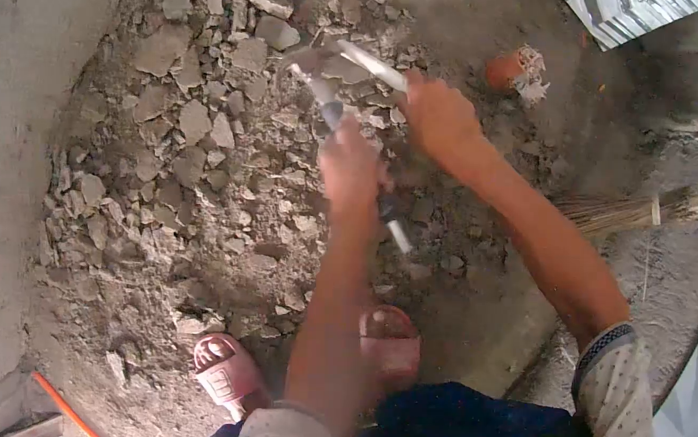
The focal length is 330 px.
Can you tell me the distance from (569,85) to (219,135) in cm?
62.5

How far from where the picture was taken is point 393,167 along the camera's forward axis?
484 millimetres

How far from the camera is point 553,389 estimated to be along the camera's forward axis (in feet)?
0.985

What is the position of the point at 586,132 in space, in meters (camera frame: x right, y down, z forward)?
(0.456, -0.158, 0.492)

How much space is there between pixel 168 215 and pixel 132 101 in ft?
0.630

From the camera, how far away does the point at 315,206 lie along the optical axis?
1.541 ft

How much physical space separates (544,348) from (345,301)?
24.5cm

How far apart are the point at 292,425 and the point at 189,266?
0.306 metres

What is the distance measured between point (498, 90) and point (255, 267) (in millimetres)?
481

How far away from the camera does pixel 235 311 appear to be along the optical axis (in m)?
0.480

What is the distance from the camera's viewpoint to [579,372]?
0.210 metres

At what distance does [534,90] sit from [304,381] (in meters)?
0.479

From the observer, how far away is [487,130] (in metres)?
0.491

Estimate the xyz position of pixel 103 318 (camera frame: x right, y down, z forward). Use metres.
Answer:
(-0.463, 0.197, 0.472)

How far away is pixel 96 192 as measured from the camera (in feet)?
1.288

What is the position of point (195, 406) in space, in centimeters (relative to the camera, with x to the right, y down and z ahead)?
(-30.3, 37.8, 52.5)

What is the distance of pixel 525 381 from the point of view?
30.2 centimetres

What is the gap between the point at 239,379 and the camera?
46.9cm
